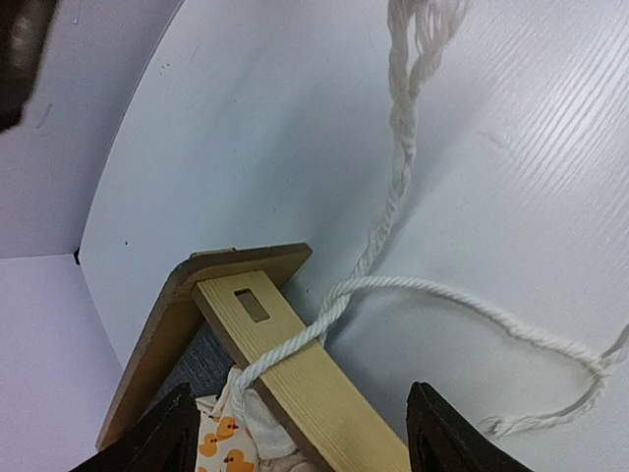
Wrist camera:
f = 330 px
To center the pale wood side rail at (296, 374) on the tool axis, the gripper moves 4 millimetres to the left and 47 millimetres down.
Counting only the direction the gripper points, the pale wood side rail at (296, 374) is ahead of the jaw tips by 52 millimetres.
